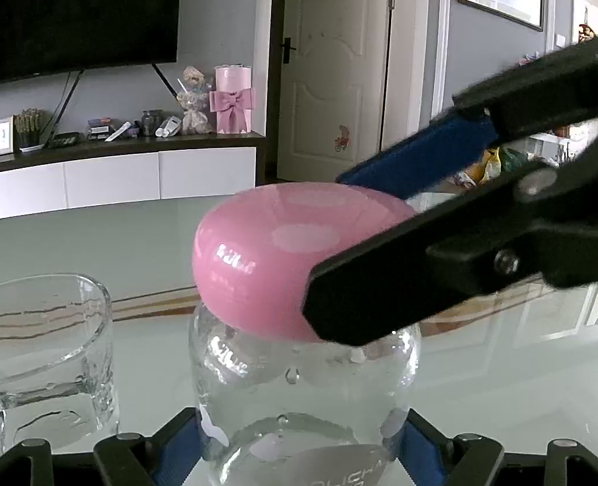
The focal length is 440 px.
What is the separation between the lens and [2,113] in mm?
1483

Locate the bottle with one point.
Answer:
(301, 435)

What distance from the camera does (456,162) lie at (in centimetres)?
12.9

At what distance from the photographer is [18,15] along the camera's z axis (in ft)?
4.25

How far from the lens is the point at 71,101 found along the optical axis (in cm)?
159.2
